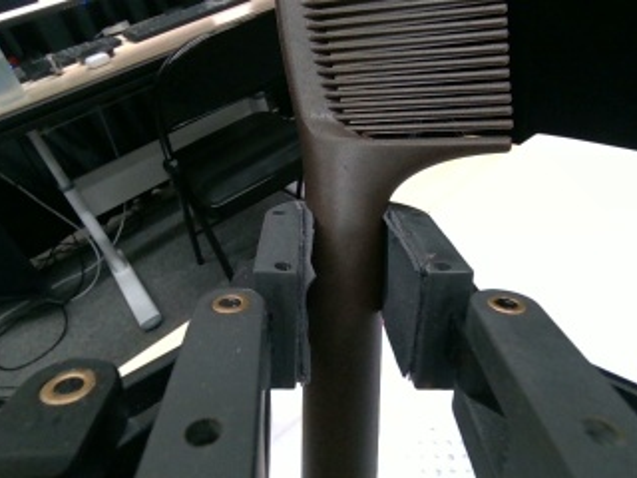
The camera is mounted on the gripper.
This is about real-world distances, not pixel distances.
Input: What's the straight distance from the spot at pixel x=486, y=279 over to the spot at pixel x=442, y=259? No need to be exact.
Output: 11 inches
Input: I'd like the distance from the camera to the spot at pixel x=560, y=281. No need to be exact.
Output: 13 inches
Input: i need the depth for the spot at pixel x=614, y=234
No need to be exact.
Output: 14 inches
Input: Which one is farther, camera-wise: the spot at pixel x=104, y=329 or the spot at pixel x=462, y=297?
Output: The spot at pixel x=104, y=329
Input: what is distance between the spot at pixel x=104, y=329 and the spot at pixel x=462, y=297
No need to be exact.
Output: 60 inches
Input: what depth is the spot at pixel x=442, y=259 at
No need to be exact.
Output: 3 inches
